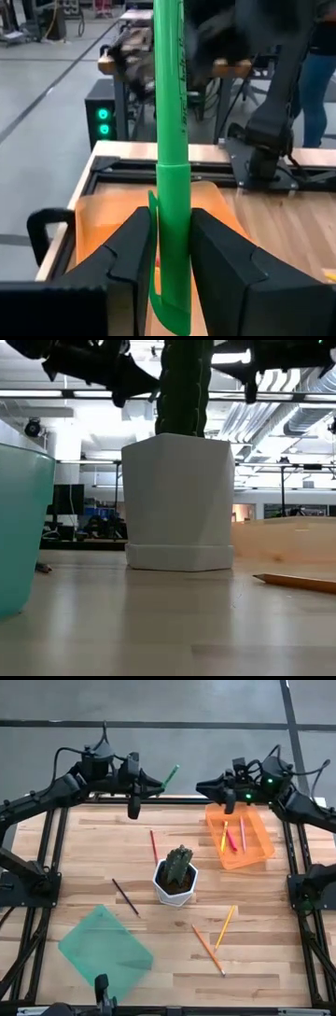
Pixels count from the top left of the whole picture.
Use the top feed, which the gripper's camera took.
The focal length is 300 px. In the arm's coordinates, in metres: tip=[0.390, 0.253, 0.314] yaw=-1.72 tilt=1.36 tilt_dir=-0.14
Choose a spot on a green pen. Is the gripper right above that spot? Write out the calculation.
Green pen: at (170, 140)
Spot straight below the gripper: (175, 223)
Error right in the picture ≈ -0.001 m
Error up in the picture ≈ 0.006 m
Picture right, in the arm's axes = (cos(yaw), sin(yaw)) = (cos(-1.72), sin(-1.72)) = (-0.149, -0.989)
Picture up, in the arm's axes = (-sin(yaw), cos(yaw)) = (0.989, -0.149)
Move = error right × picture right + error up × picture up = -0.001 × (-0.149, -0.989) + 0.006 × (0.989, -0.149) = (0.006, 0.000) m
Goal = tip + move = (0.390, 0.253) + (0.006, 0.000) = (0.396, 0.253) m
Distance to move = √(0.006² + 0.000²) = 0.006 m
Lined up (within 0.02 m)? 0.006 < 0.02, so yes
